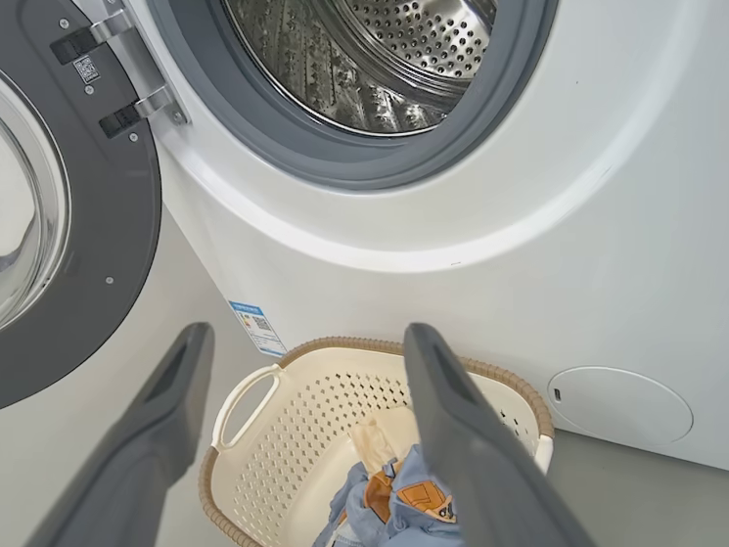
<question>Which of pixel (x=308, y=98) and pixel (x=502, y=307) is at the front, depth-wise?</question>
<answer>Pixel (x=502, y=307)</answer>
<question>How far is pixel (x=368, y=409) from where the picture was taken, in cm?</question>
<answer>Around 48.2 centimetres</answer>
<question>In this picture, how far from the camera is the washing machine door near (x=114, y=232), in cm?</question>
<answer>Around 42.6 centimetres</answer>
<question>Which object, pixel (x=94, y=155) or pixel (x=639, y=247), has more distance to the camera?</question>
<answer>Pixel (x=94, y=155)</answer>
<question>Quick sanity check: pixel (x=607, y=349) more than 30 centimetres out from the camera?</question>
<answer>Yep</answer>
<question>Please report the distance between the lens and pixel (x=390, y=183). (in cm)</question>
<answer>Around 37.4 centimetres</answer>
